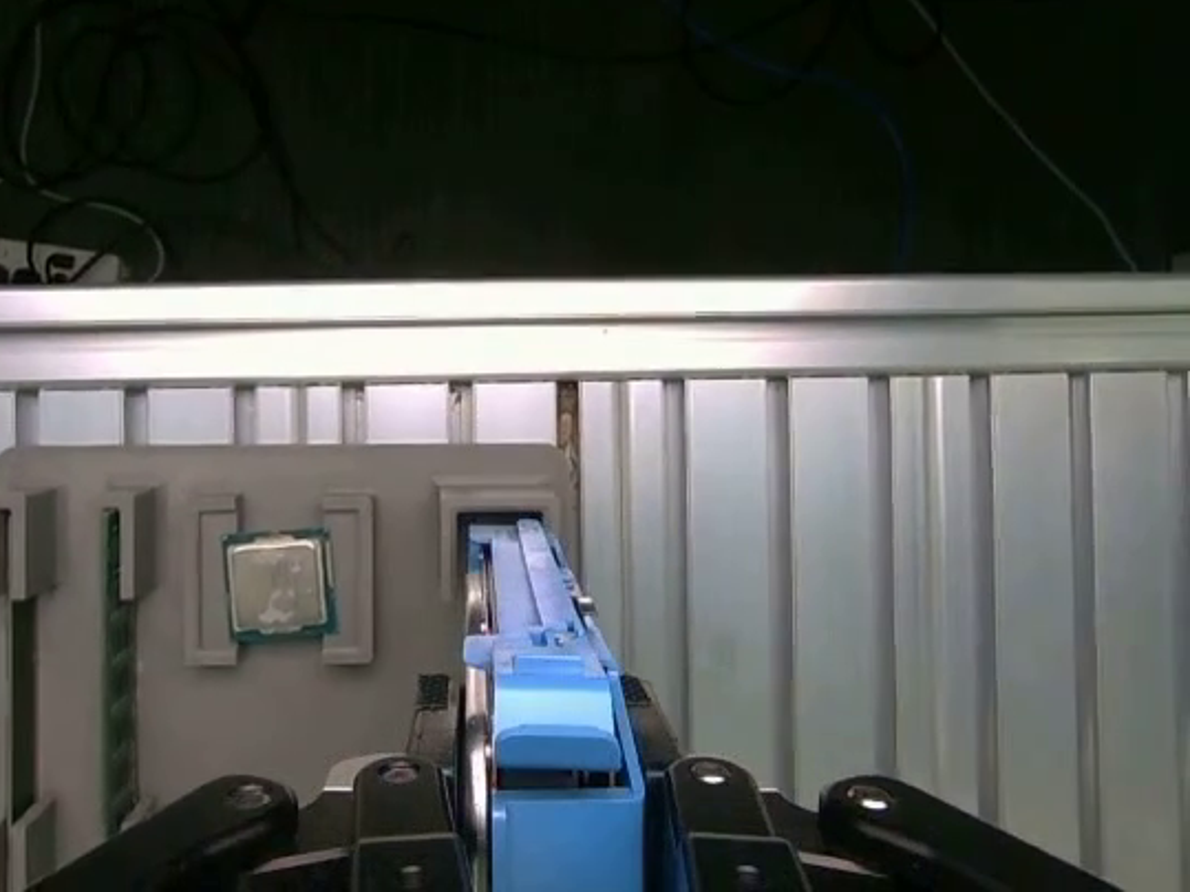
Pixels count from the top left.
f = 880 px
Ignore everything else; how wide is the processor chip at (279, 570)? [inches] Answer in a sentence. Side to side, the width of the processor chip at (279, 570) is about 1.4 inches.
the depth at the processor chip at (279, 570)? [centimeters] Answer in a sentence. The camera is separated from the processor chip at (279, 570) by 30.1 centimeters.
